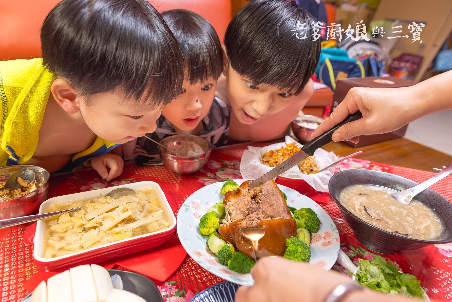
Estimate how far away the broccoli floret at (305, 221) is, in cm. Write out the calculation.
Opposite edges: (293, 218), (319, 218)
Real size ≈ 3.9 cm
Size in pixels = 319 - 293 = 26 px
Focal length ≈ 320 px
Distance from the camera = focal length * real size / size in pixels = 320 * 3.9 / 26 = 48.0 cm
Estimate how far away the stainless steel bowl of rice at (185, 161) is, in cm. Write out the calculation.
Opposite edges: (158, 149), (211, 149)
Real size ≈ 10.6 cm
Size in pixels = 211 - 158 = 53 px
Distance from the camera = focal length * real size / size in pixels = 320 * 10.6 / 53 = 64.0 cm
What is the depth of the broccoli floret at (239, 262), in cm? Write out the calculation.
Opposite edges: (230, 259), (249, 271)
Real size ≈ 3.0 cm
Size in pixels = sqrt((249 - 230)^2 + (271 - 259)^2) = 22 px
Distance from the camera = focal length * real size / size in pixels = 320 * 3.0 / 22 = 43.6 cm
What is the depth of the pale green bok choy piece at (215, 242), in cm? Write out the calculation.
Opposite edges: (209, 236), (221, 248)
Real size ≈ 2.4 cm
Size in pixels = sqrt((221 - 209)^2 + (248 - 236)^2) = 17 px
Distance from the camera = focal length * real size / size in pixels = 320 * 2.4 / 17 = 45.2 cm
